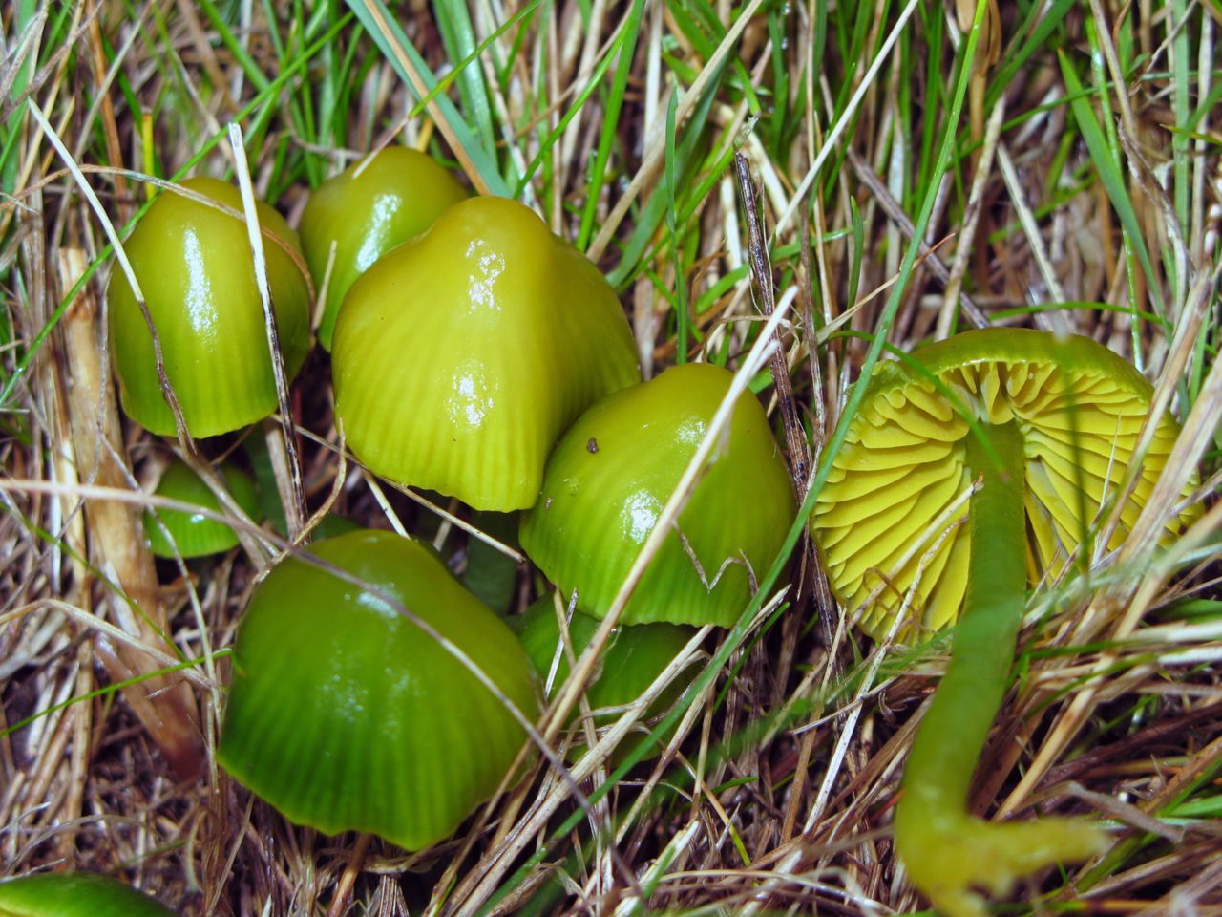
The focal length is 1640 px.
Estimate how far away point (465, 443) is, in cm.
9.8
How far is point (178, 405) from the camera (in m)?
0.105
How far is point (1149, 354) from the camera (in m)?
0.117
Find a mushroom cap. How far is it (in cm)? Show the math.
Position in the image: (932, 463)
Edge pixels: (825, 555), (1137, 372)
Span in pixels = √((1137 − 825)² + (555 − 372)²) = 362 px
Real span ≈ 2.3 cm
Depth = focal length × real span / span in pixels = 1640 × 2.3 / 362 = 10.4 cm
